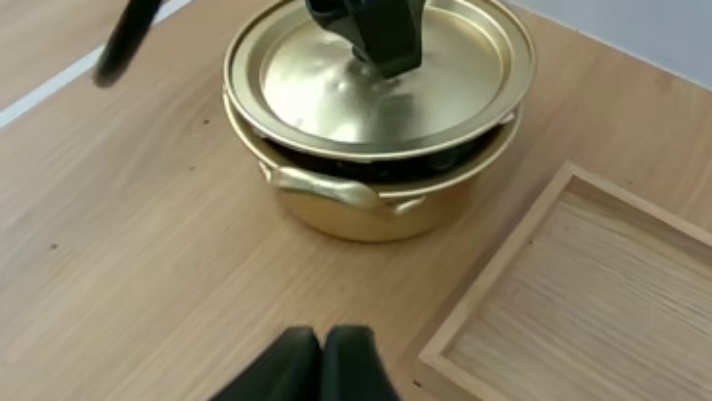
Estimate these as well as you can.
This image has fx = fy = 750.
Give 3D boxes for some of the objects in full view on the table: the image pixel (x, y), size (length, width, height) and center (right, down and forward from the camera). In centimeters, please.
1. gold metal pot: [339, 208]; [14.2, 4.0, 7.4]; [0.8, 0.5, 40.1] cm

